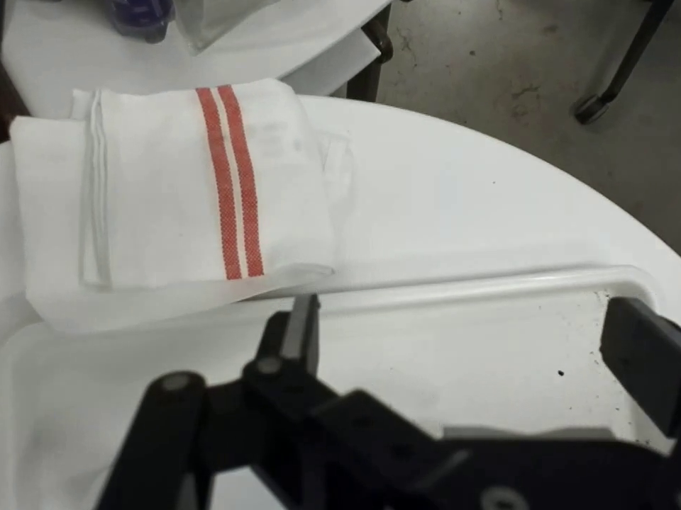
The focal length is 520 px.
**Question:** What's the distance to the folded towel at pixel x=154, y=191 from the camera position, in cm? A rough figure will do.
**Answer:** 33 centimeters.

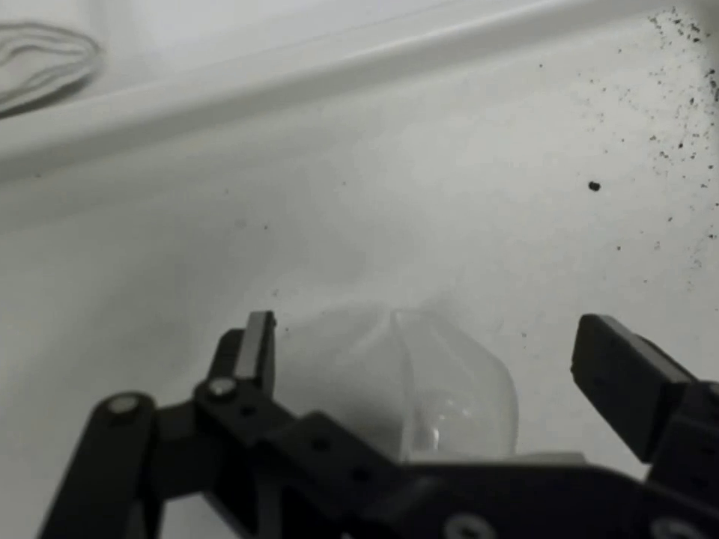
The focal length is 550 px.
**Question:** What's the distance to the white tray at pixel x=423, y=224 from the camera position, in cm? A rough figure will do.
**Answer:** 22 centimeters.

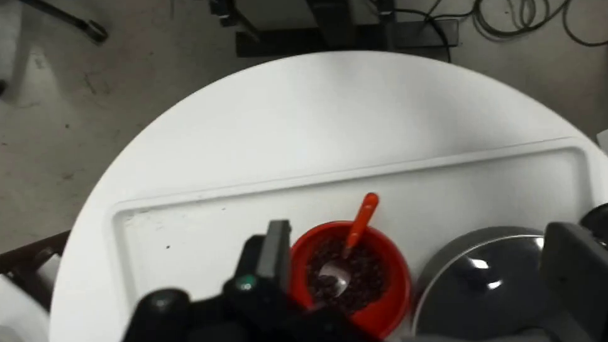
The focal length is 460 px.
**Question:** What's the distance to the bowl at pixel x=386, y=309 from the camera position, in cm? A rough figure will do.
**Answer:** 58 centimeters.

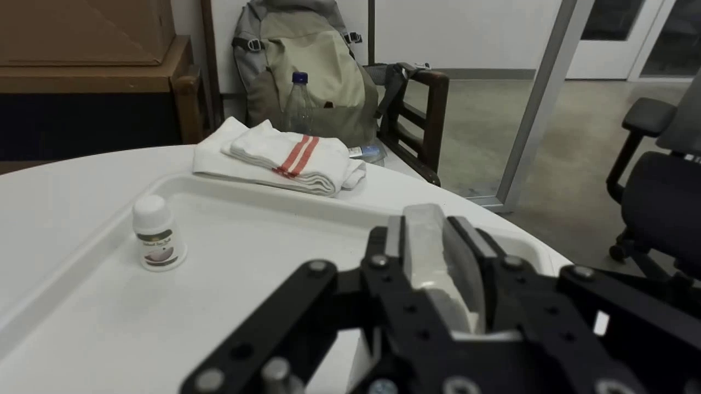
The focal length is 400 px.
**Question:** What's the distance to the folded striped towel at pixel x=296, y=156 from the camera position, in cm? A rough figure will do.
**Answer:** 53 centimeters.

